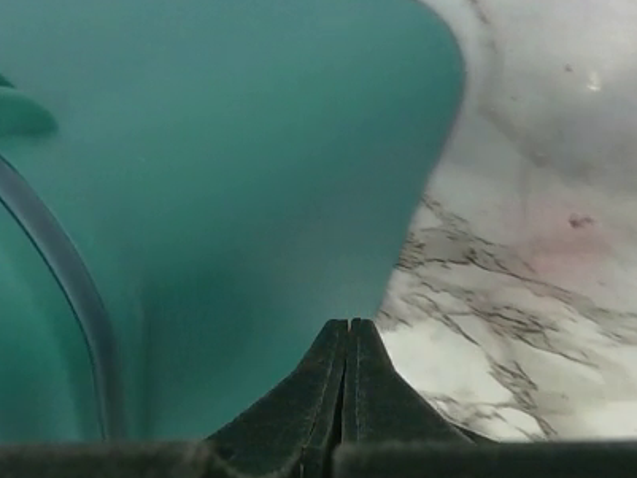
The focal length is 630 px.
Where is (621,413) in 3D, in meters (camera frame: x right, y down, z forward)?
(0.101, 0.058, 0.197)

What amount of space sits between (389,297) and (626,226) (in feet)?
0.329

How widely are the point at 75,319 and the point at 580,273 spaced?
14.3 cm

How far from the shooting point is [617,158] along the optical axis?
0.160 meters

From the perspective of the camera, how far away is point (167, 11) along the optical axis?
0.474 feet

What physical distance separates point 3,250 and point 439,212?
0.458 ft

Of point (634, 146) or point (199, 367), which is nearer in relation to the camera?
point (199, 367)

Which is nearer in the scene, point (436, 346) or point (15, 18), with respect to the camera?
point (15, 18)

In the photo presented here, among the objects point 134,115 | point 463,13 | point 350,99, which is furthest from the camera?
point 463,13

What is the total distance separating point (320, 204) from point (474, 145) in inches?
2.56

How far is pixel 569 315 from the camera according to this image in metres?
0.193

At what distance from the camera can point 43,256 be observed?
0.339 feet

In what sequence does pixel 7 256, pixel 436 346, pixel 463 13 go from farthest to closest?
pixel 436 346 > pixel 463 13 > pixel 7 256

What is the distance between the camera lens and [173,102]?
127 mm

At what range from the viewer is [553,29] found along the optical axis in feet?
0.510

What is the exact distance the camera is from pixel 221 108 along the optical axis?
0.130 metres

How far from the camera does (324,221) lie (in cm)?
15.0

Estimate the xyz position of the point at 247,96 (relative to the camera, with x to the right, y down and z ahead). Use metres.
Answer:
(-0.015, -0.030, 0.135)

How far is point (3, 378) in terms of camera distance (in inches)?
3.87

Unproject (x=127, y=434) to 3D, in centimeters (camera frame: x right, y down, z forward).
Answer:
(-3.4, 3.5, 11.5)

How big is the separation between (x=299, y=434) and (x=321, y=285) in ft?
0.253

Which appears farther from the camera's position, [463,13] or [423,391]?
[423,391]

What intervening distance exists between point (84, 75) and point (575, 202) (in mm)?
130
